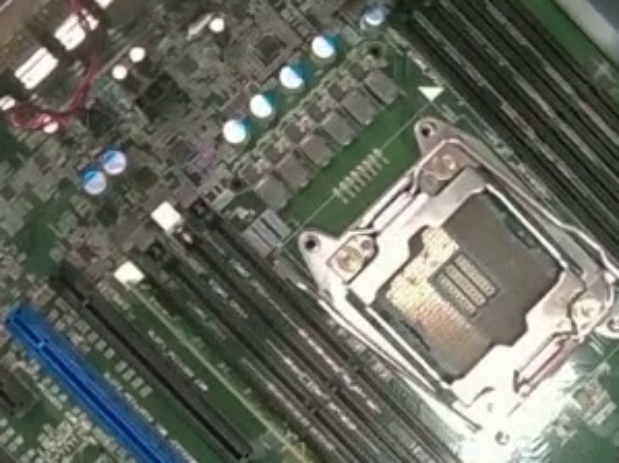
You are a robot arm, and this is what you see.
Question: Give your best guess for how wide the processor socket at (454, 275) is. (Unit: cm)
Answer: 8.4 centimeters

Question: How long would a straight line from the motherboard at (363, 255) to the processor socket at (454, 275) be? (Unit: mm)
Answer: 33 millimeters

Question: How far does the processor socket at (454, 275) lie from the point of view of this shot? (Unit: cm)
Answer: 28.2 centimeters

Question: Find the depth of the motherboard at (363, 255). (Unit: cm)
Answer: 27.8 centimeters

